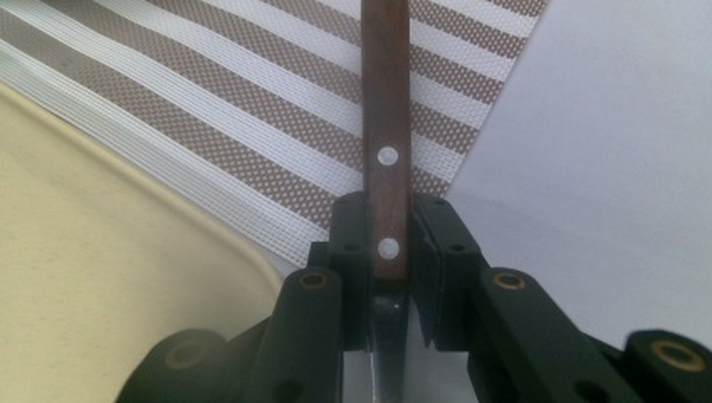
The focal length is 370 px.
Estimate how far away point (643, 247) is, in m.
0.110
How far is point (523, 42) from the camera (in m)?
0.136
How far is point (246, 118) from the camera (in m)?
0.131
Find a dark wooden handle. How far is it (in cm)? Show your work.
Pixel: (393, 177)
Endpoints: (363, 141), (408, 140)
Size in the image = sqrt((408 - 363)^2 + (141 - 140)^2) = 45 px
Physical size ≈ 1.1 cm
Depth = focal length * physical size / size in the image = 370 * 1.1 / 45 = 9.0 cm
